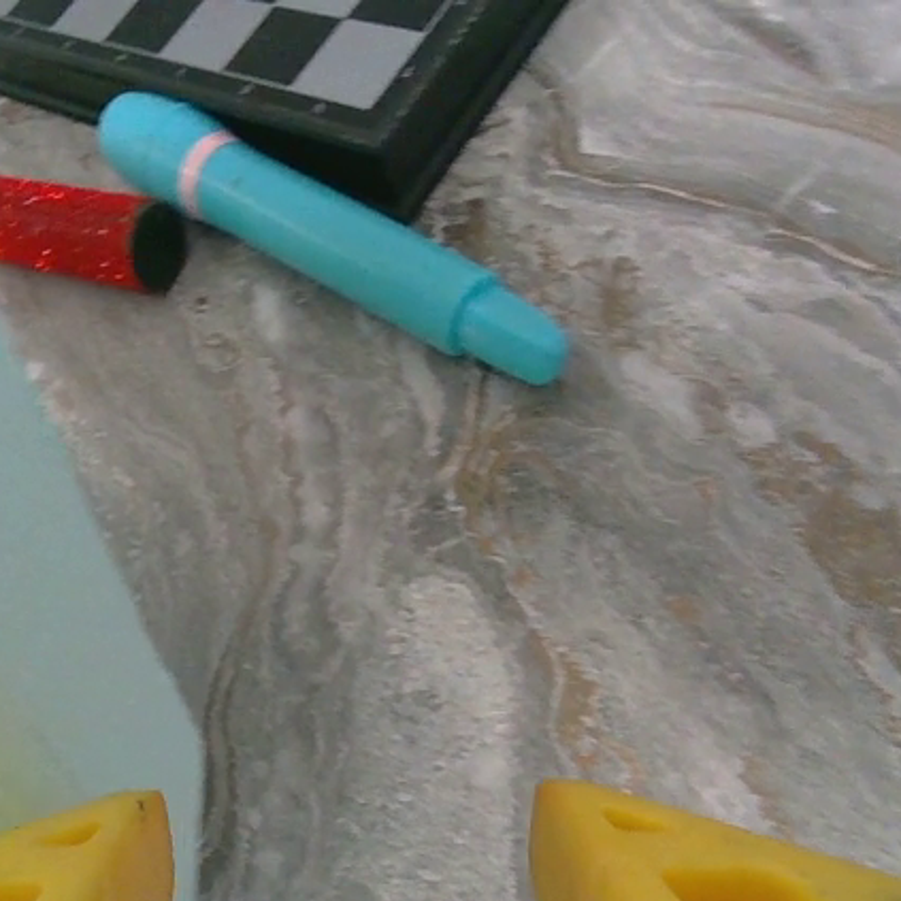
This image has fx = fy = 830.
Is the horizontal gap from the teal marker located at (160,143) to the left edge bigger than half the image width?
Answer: no
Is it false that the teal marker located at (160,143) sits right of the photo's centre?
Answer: yes
